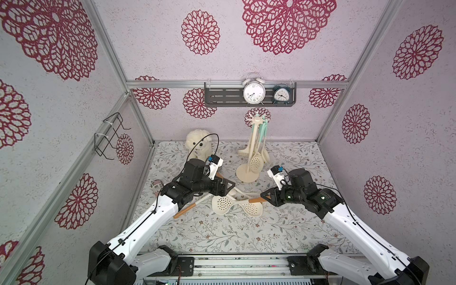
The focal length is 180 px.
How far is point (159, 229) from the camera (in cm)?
85.7
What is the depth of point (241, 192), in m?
0.953
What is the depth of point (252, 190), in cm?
99.3
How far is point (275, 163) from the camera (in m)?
1.117
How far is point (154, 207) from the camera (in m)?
0.489
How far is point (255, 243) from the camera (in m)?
0.817
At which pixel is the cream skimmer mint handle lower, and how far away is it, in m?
(266, 155), 1.015 m
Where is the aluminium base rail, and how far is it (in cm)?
(270, 267), 77.0 cm
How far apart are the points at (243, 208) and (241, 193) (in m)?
0.090
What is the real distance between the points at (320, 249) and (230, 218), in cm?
40.6
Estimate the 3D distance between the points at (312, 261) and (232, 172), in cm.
58.8
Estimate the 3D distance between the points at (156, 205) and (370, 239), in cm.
56.2
